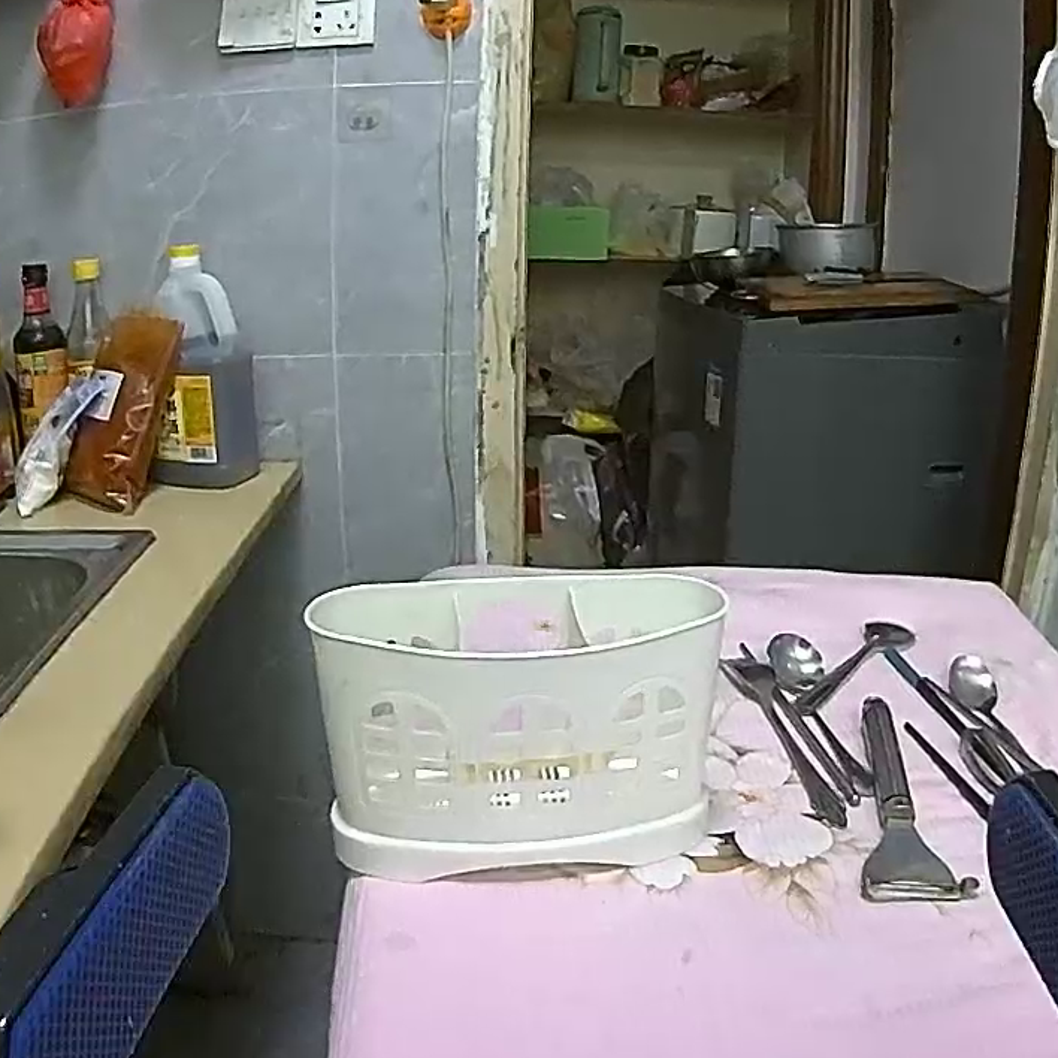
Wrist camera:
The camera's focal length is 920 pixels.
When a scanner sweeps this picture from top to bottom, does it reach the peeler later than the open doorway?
Yes
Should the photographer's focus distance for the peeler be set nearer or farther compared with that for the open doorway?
Nearer
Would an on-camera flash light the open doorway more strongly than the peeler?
No
